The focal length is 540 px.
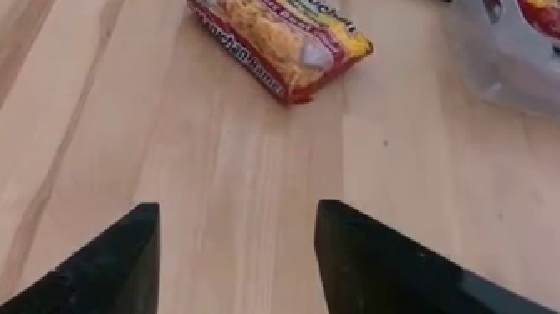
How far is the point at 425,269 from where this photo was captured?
0.080 meters

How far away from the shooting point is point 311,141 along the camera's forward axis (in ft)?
1.315

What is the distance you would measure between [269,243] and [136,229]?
0.255 metres

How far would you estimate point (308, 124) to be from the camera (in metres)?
0.408

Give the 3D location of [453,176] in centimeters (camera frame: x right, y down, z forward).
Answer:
(13.0, 1.4, 44.6)

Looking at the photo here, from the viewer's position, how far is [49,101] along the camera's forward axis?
322mm

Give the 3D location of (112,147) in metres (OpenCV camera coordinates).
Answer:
(-0.104, -0.005, 0.324)

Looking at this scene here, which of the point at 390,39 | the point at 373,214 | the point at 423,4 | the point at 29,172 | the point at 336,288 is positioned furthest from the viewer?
the point at 423,4

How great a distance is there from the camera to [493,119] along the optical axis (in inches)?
19.99

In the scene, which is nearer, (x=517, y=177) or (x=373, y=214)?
(x=373, y=214)

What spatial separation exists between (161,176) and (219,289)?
0.077 m

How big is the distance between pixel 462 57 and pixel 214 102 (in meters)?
0.261

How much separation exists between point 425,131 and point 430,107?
29mm

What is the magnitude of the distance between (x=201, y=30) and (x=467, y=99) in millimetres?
246

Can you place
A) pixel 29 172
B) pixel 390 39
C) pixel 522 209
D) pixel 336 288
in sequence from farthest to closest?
pixel 390 39 → pixel 522 209 → pixel 29 172 → pixel 336 288

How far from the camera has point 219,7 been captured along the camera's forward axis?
1.299 feet

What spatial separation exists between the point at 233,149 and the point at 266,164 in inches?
0.98

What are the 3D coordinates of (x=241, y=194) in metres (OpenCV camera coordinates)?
(-0.026, 0.024, 0.349)

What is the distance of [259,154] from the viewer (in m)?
0.373

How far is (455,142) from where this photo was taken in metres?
0.468

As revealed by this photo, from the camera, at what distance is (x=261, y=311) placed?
12.29 inches

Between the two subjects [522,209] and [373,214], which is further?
[522,209]

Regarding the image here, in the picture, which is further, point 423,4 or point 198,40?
point 423,4
